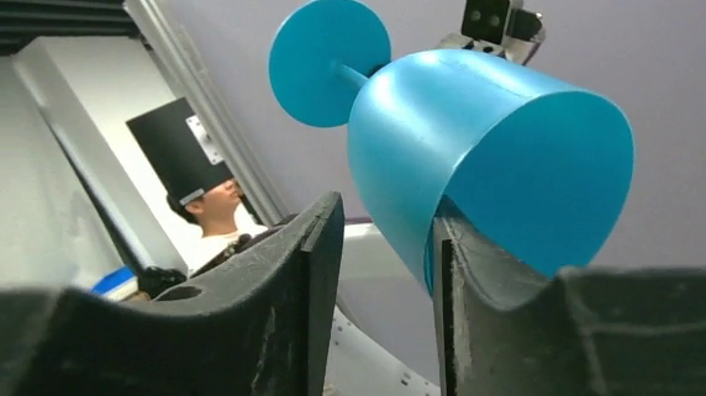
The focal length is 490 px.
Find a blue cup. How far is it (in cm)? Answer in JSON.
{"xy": [506, 109], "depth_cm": 13.5}
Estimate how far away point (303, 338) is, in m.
0.08
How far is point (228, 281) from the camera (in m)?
0.08
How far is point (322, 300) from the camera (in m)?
0.11
